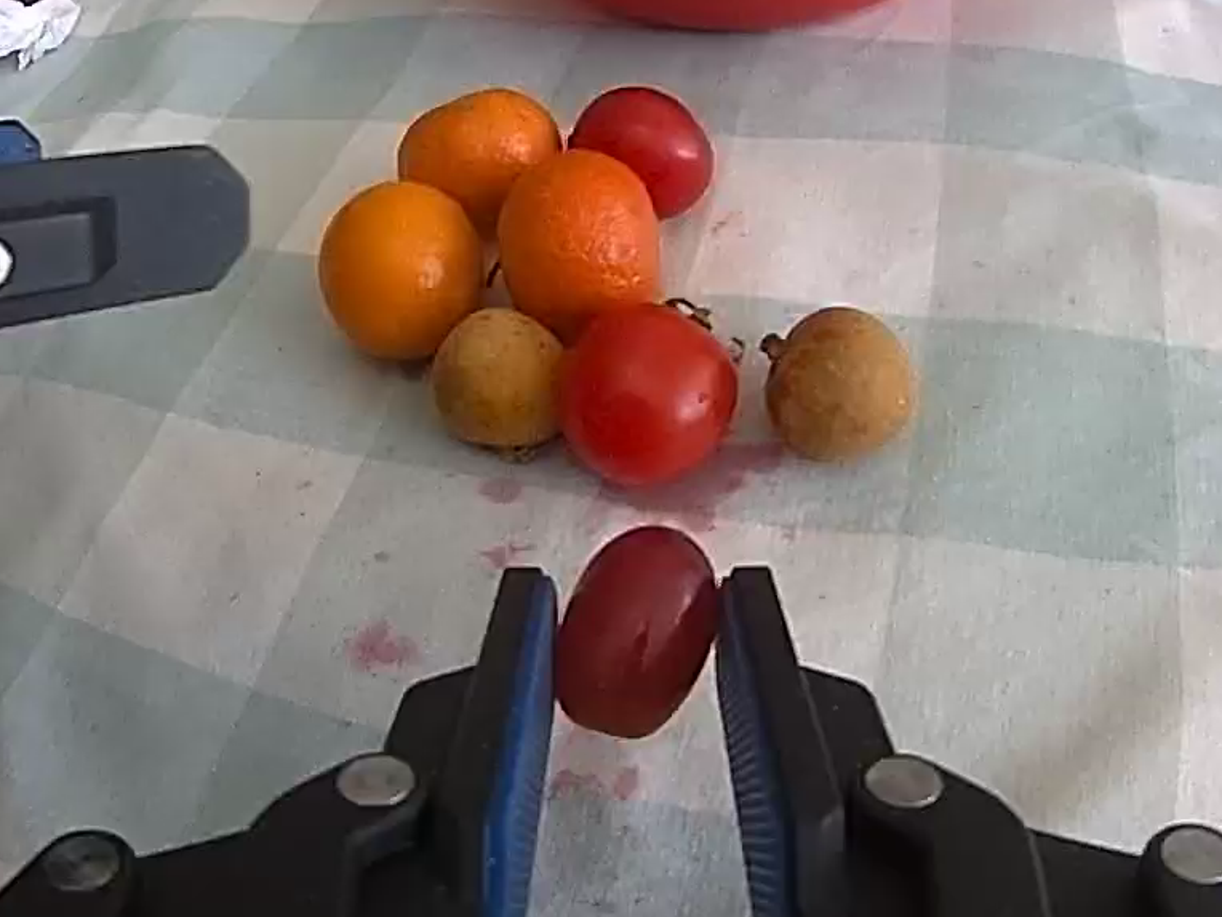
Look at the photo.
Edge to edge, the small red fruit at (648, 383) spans 3 cm.
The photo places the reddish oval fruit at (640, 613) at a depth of 12 cm.
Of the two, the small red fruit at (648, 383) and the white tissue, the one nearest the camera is the small red fruit.
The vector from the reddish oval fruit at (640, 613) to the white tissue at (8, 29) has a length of 37 cm.
